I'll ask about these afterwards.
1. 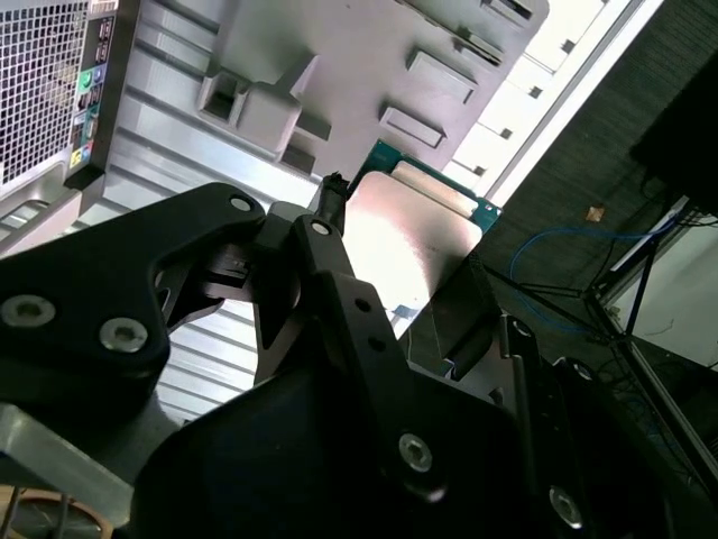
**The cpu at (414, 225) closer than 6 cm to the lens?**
No.

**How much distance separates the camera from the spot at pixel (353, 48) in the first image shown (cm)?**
About 34.5 cm.

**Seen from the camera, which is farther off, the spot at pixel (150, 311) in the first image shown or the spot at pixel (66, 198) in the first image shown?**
The spot at pixel (66, 198) in the first image shown.

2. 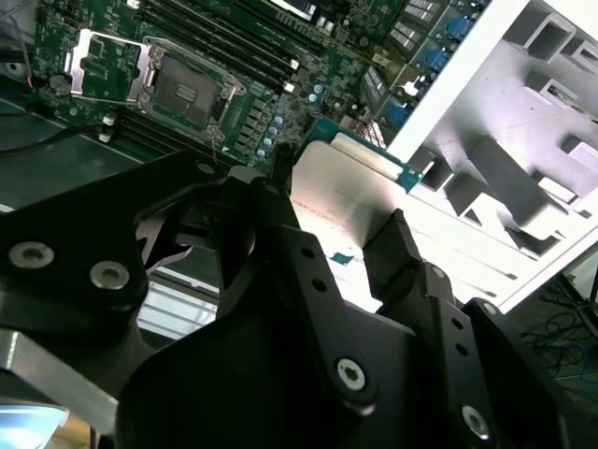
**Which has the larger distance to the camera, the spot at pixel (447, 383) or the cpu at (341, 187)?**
The cpu at (341, 187).

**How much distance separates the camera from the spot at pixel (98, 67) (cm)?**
About 34.8 cm.

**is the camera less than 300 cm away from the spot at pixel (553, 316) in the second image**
Yes.

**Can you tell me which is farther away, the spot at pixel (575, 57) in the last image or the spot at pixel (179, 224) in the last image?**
The spot at pixel (575, 57) in the last image.

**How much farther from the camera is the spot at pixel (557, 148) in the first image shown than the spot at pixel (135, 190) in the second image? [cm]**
114.4 cm.

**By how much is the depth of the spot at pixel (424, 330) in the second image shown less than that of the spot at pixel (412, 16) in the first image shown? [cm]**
23.8 cm.

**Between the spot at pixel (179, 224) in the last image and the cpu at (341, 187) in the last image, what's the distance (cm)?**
About 6.8 cm.

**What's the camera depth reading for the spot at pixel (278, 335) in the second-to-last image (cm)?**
About 10.1 cm.

